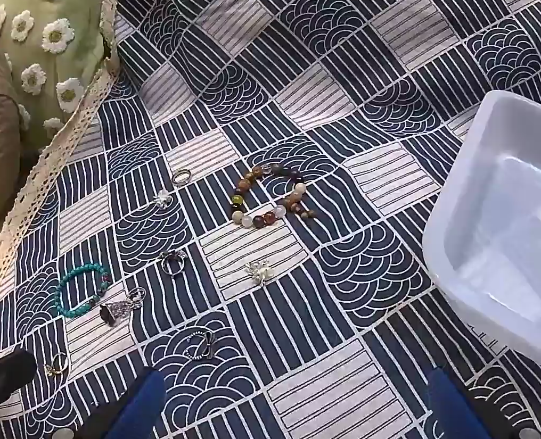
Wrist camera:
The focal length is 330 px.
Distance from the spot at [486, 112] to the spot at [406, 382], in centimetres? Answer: Approximately 25.2 centimetres.
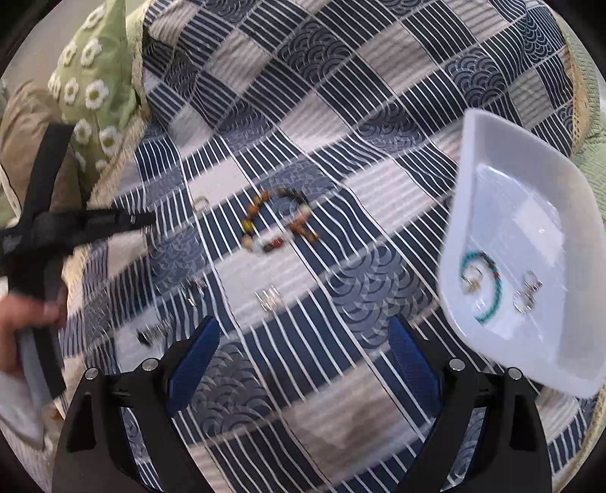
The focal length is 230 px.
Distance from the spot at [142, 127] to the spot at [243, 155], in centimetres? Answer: Approximately 20.4 centimetres.
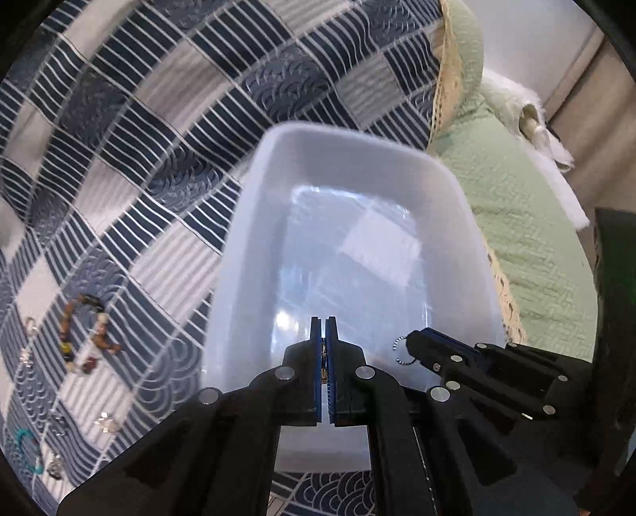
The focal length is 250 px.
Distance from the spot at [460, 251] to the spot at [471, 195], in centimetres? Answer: Approximately 10.5 centimetres.
